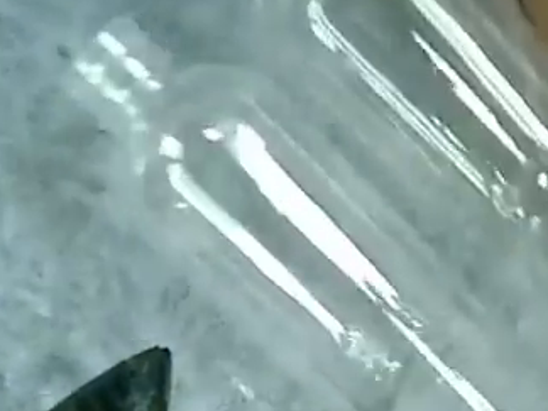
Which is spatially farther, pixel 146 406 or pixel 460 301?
pixel 460 301

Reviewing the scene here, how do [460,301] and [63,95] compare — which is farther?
[460,301]

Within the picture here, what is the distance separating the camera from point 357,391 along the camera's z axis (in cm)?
19.0

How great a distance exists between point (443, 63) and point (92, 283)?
96 millimetres

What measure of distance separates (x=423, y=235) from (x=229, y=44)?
0.215ft

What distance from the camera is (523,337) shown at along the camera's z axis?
0.198 metres

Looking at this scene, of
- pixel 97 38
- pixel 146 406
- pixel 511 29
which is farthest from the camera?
pixel 511 29

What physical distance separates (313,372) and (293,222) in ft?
0.126

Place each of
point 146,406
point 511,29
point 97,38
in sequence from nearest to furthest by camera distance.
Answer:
1. point 146,406
2. point 97,38
3. point 511,29

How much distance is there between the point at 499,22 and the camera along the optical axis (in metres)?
0.183

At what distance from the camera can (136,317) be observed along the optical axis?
0.174 m

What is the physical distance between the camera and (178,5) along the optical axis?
0.165 meters

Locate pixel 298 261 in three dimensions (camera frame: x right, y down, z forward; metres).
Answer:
(0.006, 0.013, 0.181)

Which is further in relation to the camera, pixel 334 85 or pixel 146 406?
pixel 334 85

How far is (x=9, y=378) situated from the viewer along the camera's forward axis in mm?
169

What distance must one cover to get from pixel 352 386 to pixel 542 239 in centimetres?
6.0

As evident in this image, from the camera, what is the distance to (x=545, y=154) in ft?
0.627

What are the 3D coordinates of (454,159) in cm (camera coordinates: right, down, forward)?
(4.3, -1.1, 18.6)

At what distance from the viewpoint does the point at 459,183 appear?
187 millimetres

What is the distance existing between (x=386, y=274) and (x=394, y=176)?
0.024m

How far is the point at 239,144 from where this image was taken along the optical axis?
173 mm

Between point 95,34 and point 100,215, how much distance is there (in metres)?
0.039

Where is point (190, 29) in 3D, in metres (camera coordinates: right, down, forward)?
(-0.018, -0.038, 0.166)
